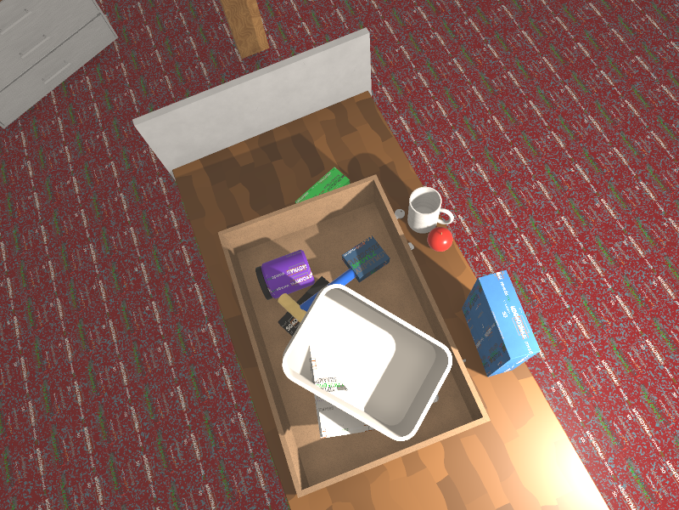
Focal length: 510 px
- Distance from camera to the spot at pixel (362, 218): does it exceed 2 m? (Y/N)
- N.
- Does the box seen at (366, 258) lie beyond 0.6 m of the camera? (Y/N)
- Y.
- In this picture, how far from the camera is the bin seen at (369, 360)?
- The camera is 1.034 m from the bin seen at (369, 360).
